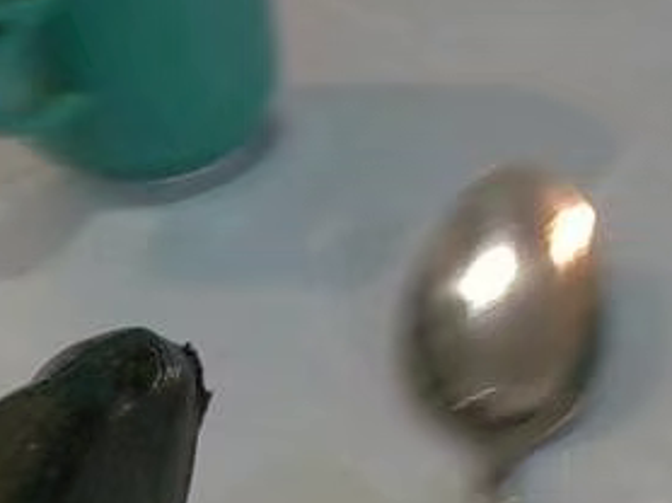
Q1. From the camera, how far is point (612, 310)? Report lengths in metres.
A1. 0.206 metres.

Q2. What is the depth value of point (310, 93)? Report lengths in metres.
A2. 0.313 metres.

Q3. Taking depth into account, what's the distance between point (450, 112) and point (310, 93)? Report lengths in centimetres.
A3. 4.7 centimetres.

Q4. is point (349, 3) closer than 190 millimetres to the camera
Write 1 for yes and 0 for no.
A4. 0

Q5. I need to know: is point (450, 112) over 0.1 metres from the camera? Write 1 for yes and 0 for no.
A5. 1

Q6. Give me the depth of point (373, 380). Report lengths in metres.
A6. 0.193 metres.

